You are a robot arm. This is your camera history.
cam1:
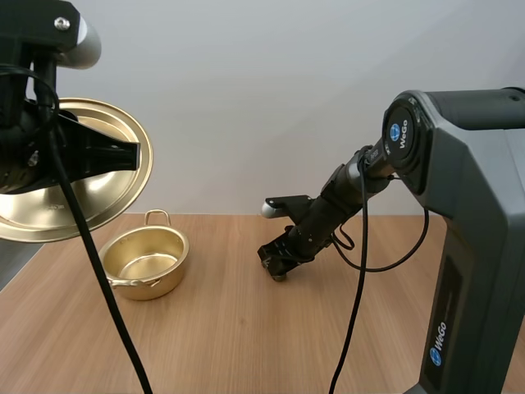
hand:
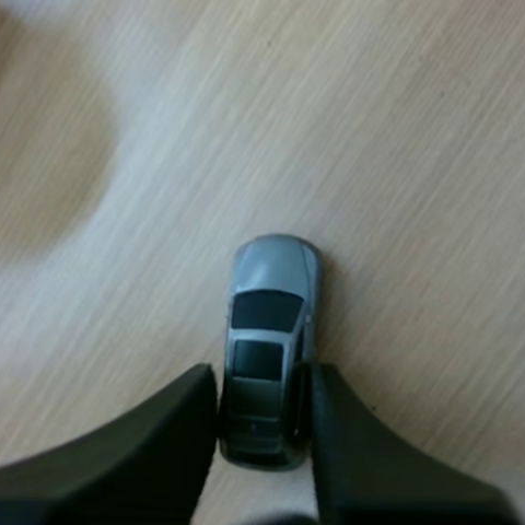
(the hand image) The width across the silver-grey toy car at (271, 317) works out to 0.025 meters.
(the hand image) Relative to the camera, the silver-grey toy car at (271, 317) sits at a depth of 0.110 meters.
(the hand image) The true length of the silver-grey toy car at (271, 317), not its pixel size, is 0.062 meters.
